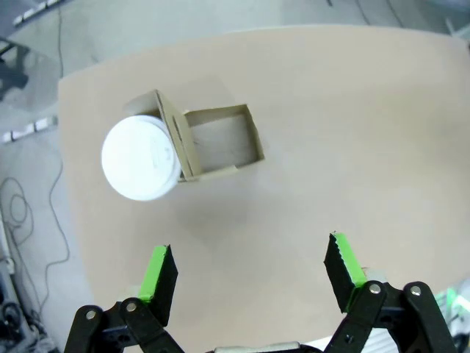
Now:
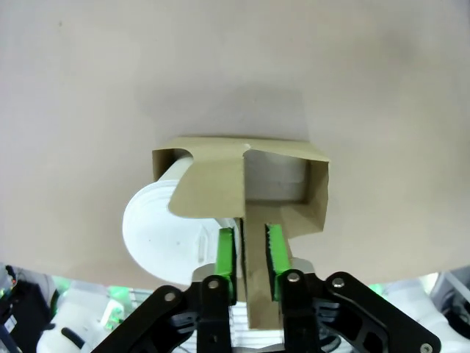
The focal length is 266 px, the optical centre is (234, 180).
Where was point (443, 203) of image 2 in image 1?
out of view
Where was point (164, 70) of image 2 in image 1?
[331, 160]
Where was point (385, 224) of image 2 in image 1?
[463, 231]
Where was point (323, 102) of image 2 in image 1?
[421, 164]
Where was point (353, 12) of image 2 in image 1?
[423, 99]
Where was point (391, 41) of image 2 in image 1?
[444, 112]
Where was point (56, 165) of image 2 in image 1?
[240, 250]
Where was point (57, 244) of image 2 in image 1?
[233, 323]
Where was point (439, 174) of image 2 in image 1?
out of view
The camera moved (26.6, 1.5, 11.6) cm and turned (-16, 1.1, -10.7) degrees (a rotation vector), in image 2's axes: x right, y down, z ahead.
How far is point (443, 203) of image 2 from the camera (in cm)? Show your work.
In image 1: out of view, so can't triangulate
Estimated depth ≈ 36.4 cm
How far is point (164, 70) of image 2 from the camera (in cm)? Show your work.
In image 1: (331, 160)
Lens distortion: too large to triangulate
Estimated depth ≈ 31.3 cm
